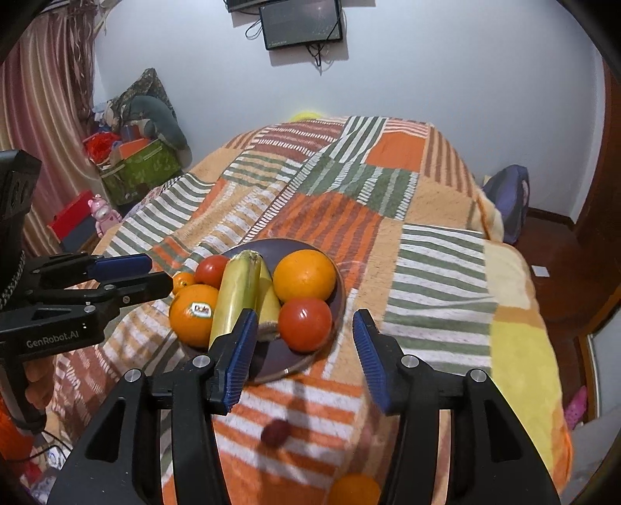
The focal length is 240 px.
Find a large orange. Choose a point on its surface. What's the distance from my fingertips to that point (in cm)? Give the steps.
Where the fingertips would meet: at (305, 324), depth: about 12.9 cm
Large orange: at (305, 274), depth: about 22.2 cm
Ahead = object depth - fingertip depth = 22.2 - 12.9 = 9.3 cm
Right of the fingertips: about 0.1 cm
Down from the fingertips: about -2.1 cm
Total distance = sqrt(ahead^2 + right^2 + down^2) = sqrt(9.3^2 + 0.1^2 + (-2.1)^2) = 9.5 cm
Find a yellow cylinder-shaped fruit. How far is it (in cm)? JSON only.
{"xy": [238, 293], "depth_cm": 19.5}
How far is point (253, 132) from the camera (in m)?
0.559
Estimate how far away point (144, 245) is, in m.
0.370
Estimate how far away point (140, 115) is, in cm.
108.3
